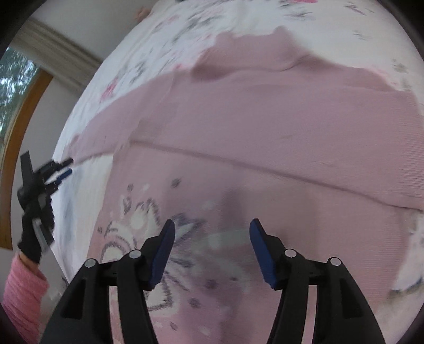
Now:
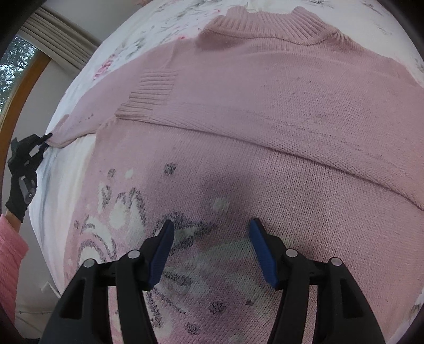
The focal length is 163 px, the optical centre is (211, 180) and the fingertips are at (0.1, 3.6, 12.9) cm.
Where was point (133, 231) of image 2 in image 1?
[150, 230]
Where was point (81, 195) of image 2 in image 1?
[103, 205]
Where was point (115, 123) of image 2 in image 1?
[129, 147]
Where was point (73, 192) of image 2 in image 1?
[95, 203]
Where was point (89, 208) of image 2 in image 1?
[112, 215]
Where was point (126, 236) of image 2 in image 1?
[145, 234]
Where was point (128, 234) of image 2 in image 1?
[146, 232]
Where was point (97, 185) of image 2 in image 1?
[119, 197]
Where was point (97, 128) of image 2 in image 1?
[112, 149]
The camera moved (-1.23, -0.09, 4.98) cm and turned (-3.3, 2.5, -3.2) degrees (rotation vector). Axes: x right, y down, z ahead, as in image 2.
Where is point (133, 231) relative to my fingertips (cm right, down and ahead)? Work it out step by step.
In image 1: (150, 230)
Lens distortion: large, but it has little effect on this depth
Corrected for the turn = (150, 230) rotated by (3.3, -2.5, 3.2) degrees = (140, 217)
Disparity in y = 217 - 231 = -14 px
Pixels from centre = 217 - 180 = 37 px
Depth = (focal length * move down - pixels from centre * move ahead) / disparity = (163 * (-0.09) - 37 * 4.98) / (-14) = (-14.67 - 184.26) / (-14) = -198.93 / (-14) = 14.2 cm
Right of the camera ≈ -7.7 cm
Down from the camera ≈ 5.1 cm
From the fingertips = (right, down, depth) - fingertips = (-7.7, 5.1, 14.2) - (0.1, 3.6, 12.9) = (-7.8, 1.5, 1.3) cm
Would closing now pinch that exact spot? no
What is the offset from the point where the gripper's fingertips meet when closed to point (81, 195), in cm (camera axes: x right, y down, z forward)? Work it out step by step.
In image 1: (103, 205)
Lens distortion: too large to triangulate
Estimated depth ≈ 18.4 cm
Right of the camera ≈ -19.4 cm
Down from the camera ≈ 2.3 cm
From the fingertips = (right, down, depth) - fingertips = (-19.4, 2.3, 18.4) - (0.1, 3.6, 12.9) = (-19.5, -1.3, 5.5) cm
Would closing now pinch that exact spot? no
